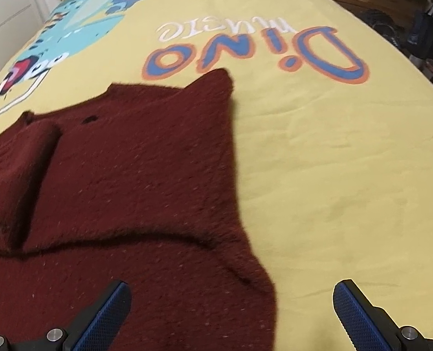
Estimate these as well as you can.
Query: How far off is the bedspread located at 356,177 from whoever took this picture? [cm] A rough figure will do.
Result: 21 centimeters
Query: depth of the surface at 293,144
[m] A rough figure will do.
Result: 0.24 meters
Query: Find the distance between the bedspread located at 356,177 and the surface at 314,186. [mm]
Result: 49 millimeters
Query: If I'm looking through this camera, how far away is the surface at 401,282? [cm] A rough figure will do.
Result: 15 centimeters
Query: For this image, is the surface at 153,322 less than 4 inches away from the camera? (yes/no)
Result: no
